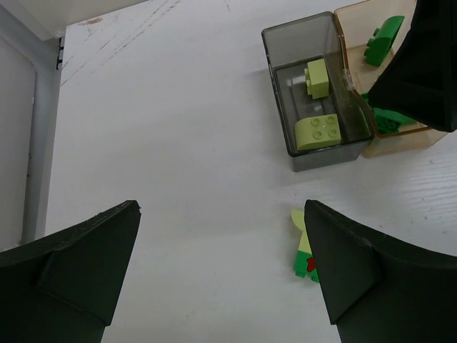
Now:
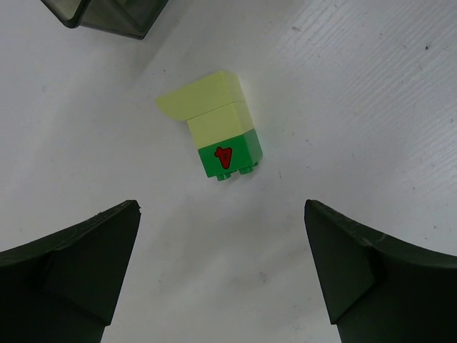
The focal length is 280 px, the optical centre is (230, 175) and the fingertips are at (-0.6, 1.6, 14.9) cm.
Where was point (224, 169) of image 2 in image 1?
[307, 271]
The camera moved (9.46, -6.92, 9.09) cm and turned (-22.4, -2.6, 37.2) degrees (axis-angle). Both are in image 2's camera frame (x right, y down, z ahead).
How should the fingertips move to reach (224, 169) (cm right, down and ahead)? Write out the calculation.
Same point in image 1: (307, 271)
Lens distortion: small
With the camera's turn undone = (307, 271) rotated by (22.4, 2.6, -37.2) degrees = (327, 97)
Parallax in x = 327 − 224 = 103 px
Pixels from centre = 327 − 230 = 97 px
Depth = (focal length × move right − pixels from centre × move ahead) / parallax = (280 × 9.46 − 97 × 9.09) / 103 = (2648.8 − 881.73) / 103 = 1767.07 / 103 = 17.2 cm
Right of the camera = (x − centre x) × depth / focal length = (224 − 230) × 17.2 / 280 = -0.4 cm
Down from the camera = (y − centre y) × depth / focal length = (169 − 175) × 17.2 / 280 = -0.4 cm
From the fingertips = (right, down, depth) − fingertips = (-0.4, -0.4, 17.2) − (-0.6, 1.6, 14.9) = (0.2, -2.0, 2.3) cm
Between the fingers? no
